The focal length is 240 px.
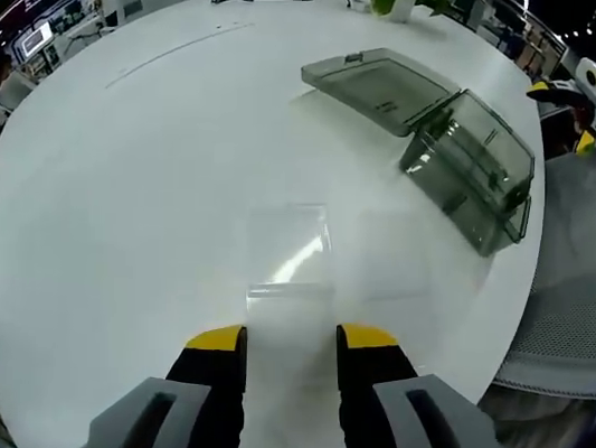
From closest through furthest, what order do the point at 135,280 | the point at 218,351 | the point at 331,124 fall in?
1. the point at 218,351
2. the point at 135,280
3. the point at 331,124

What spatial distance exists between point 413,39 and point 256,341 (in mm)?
618

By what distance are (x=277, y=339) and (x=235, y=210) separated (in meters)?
0.09

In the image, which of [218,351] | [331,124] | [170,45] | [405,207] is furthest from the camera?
[170,45]

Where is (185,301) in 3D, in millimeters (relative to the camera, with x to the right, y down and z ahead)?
(-68, 48, 127)

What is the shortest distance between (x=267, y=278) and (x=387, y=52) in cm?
30.9

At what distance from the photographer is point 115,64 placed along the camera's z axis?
0.876 ft

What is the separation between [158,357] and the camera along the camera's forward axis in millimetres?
109

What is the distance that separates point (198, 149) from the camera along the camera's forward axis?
0.576 ft

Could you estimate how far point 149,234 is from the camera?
0.466ft

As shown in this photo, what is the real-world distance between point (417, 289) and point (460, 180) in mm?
80

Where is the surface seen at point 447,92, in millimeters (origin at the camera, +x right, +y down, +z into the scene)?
(182, -157, 208)

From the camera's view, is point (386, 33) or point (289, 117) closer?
point (289, 117)

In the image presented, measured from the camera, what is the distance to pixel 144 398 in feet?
0.15

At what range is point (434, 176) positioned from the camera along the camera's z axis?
154mm

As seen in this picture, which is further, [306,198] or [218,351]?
[306,198]

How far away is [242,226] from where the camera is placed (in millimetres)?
150

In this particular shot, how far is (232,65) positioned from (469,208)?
0.973ft

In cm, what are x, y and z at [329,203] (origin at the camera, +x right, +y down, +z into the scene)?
(2.2, -1.4, 16.2)

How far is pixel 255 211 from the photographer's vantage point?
6.14 inches

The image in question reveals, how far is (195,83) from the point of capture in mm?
220

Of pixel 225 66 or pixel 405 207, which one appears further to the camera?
pixel 225 66

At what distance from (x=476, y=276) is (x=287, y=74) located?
27.6 centimetres
